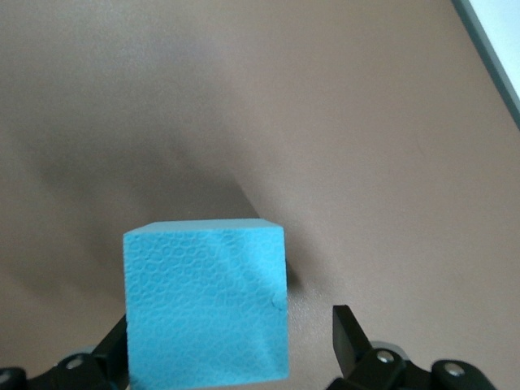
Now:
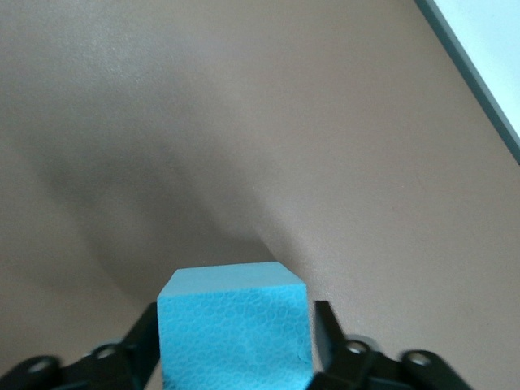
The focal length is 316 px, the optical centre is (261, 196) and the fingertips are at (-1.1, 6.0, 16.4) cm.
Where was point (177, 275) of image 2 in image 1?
[152, 224]
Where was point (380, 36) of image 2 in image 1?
out of view
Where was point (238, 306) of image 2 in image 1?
[210, 247]
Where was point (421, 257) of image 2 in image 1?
[414, 224]
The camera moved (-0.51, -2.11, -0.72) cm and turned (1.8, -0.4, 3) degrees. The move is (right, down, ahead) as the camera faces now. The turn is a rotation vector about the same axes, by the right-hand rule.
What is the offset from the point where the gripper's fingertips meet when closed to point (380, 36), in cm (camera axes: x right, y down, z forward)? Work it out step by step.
Same point in image 1: out of view, so can't triangulate
Depth by eye ≈ 20.2 cm
Right of the camera = (x - centre x) * depth / focal length = (380 - 261) * 20.2 / 316 = 7.6 cm
Down from the camera = (y - centre y) * depth / focal length = (36 - 196) * 20.2 / 316 = -10.2 cm
Offset = (right, down, depth) - fingertips = (7.6, -10.2, 20.2) - (-1.1, 6.0, 16.4) = (8.7, -16.2, 3.8) cm
Would closing now pinch that exact spot? no
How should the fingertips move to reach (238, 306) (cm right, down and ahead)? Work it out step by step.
Same point in image 1: (210, 247)
Lens distortion: small
Corrected for the turn = (210, 247) rotated by (-1.8, 0.4, -3) degrees = (215, 260)
Shift in y = 260 - 306 = -46 px
Pixels from centre = 260 - 196 = 64 px
Depth = (focal length * move down - pixels from centre * move ahead) / shift = (316 * (-2.11) - 64 * (-0.72)) / (-46) = (-666.76 - (-46.08)) / (-46) = -620.68 / (-46) = 13.5 cm
Right of the camera = (x - centre x) * depth / focal length = (238 - 261) * 13.5 / 316 = -1.0 cm
Down from the camera = (y - centre y) * depth / focal length = (306 - 196) * 13.5 / 316 = 4.7 cm
Offset = (right, down, depth) - fingertips = (-1.0, 4.7, 13.5) - (-1.1, 6.0, 16.4) = (0.1, -1.3, -2.9) cm
Would closing now pinch that exact spot? maybe
